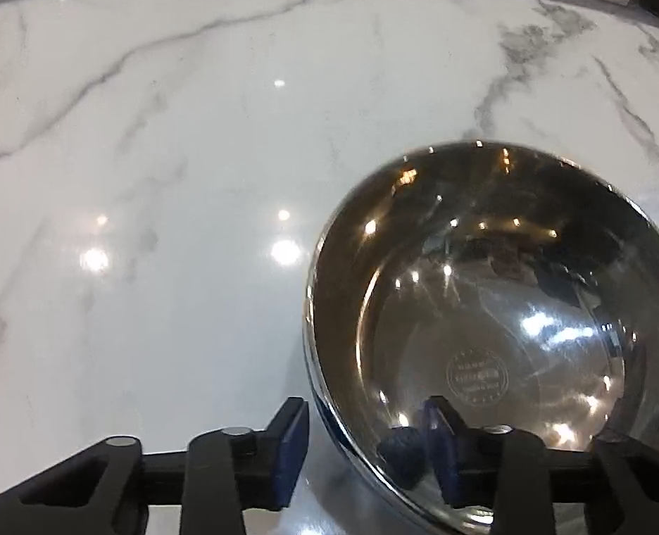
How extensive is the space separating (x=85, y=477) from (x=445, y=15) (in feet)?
1.184

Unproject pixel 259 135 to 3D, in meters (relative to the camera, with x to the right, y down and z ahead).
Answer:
(-0.036, -0.066, 0.257)

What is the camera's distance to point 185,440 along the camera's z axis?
17.6cm

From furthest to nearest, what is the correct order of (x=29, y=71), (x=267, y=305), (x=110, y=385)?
1. (x=29, y=71)
2. (x=267, y=305)
3. (x=110, y=385)

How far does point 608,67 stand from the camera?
0.338 metres

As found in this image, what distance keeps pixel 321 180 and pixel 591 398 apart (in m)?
0.154

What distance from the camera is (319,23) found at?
0.316 meters

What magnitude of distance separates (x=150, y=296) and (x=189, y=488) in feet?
0.457

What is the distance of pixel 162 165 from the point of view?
9.52 inches

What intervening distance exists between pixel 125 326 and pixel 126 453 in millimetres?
120

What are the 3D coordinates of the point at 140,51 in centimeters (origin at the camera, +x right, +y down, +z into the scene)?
(-11.7, -13.2, 28.8)

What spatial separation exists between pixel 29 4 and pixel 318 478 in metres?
0.383

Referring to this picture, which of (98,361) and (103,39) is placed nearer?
(98,361)

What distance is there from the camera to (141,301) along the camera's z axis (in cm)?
20.3

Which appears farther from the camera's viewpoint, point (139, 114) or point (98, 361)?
point (139, 114)

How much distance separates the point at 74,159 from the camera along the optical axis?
240 mm

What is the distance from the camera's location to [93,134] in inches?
9.80

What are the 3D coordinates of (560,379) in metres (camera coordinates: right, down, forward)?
(0.073, 0.035, 0.153)

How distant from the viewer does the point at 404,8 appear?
0.339 metres

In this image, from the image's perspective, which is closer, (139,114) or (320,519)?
(320,519)

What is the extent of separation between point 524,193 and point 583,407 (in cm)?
7.3

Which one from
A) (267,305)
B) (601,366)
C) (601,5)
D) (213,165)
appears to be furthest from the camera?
(601,5)

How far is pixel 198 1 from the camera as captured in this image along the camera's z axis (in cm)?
32.1
